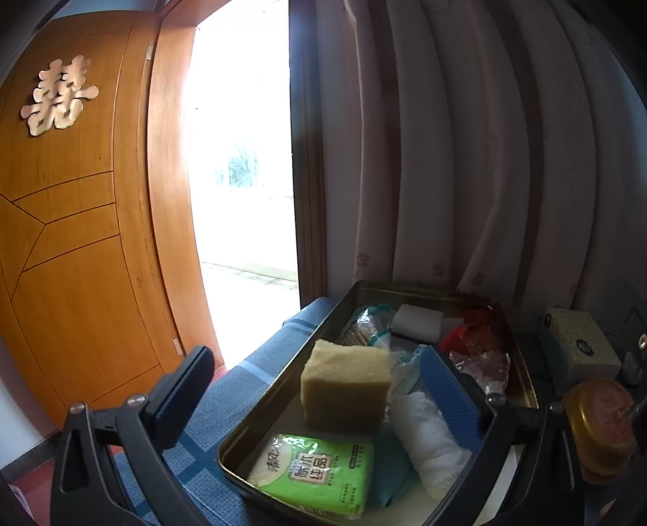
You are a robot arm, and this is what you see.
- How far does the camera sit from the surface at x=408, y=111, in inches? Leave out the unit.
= 8.4
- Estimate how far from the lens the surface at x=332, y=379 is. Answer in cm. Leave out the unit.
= 14.0
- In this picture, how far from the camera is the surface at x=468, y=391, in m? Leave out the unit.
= 0.067
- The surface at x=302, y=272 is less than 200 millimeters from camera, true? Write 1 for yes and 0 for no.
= 0
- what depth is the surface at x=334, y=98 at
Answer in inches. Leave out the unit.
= 12.0
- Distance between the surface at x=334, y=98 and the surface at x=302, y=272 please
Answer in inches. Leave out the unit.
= 12.0
